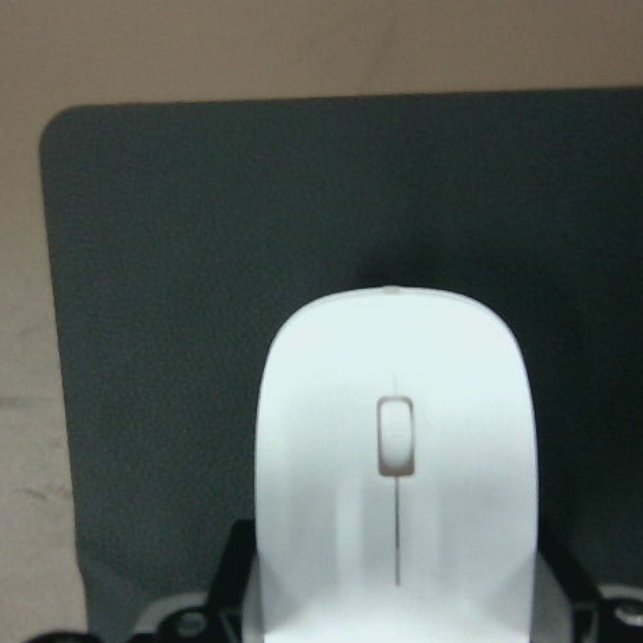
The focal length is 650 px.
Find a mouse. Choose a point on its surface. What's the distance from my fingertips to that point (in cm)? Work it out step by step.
Where the fingertips would meet: pixel (389, 552), depth ≈ 16.0 cm
Mouse: pixel (396, 436), depth ≈ 12.8 cm
Forward = object depth - fingertip depth = 12.8 - 16.0 = -3.2 cm
Right of the fingertips ≈ -0.1 cm
Down from the fingertips ≈ -3.5 cm
Distance = √(forward² + right² + down²) = √((-3.2)² + (-0.1)² + (-3.5)²) = 4.7 cm
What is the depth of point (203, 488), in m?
0.17
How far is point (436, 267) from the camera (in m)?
0.16
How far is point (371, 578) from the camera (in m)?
0.13
